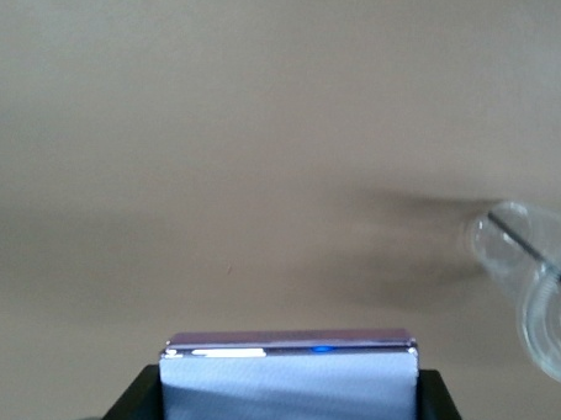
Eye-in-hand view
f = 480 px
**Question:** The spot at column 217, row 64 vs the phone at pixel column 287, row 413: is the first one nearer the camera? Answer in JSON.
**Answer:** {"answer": false}

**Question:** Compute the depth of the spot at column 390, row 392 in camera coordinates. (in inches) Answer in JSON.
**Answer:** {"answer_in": 5.2}

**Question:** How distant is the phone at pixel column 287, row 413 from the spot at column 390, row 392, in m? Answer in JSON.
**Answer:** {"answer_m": 0.030}

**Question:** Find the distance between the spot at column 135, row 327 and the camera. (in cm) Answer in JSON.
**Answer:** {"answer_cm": 42.2}

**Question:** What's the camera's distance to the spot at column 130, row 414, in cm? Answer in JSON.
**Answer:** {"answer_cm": 12.7}

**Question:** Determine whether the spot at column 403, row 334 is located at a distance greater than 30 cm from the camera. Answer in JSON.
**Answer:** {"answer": false}

